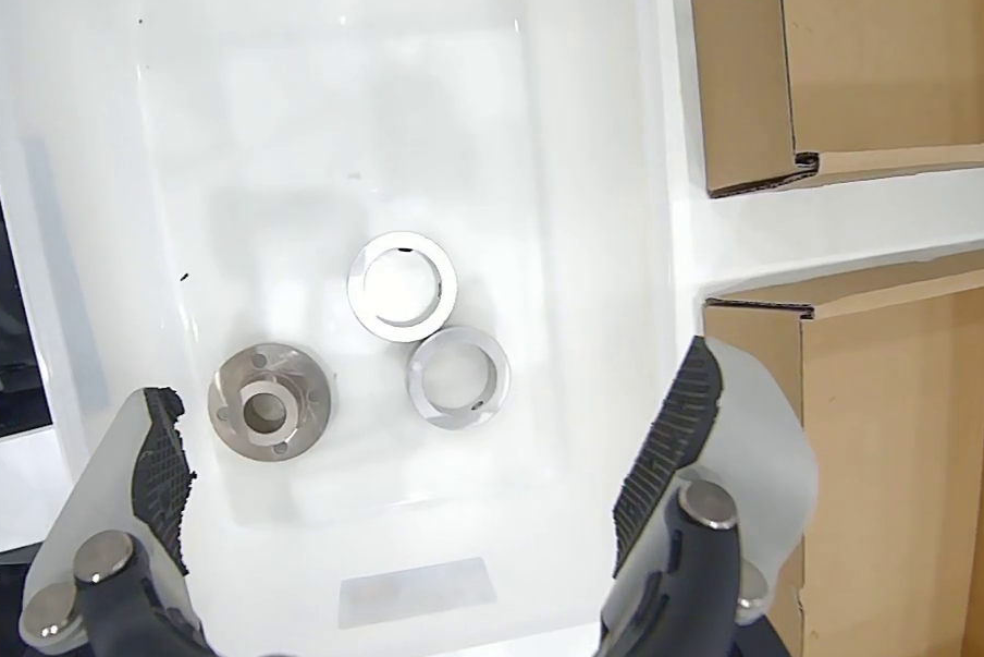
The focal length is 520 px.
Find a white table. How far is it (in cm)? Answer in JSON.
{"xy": [892, 223], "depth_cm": 27.8}
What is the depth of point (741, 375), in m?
0.10
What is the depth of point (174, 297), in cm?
23.9
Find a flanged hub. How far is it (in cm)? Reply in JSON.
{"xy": [309, 398], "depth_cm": 24.4}
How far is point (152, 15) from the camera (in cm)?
22.1
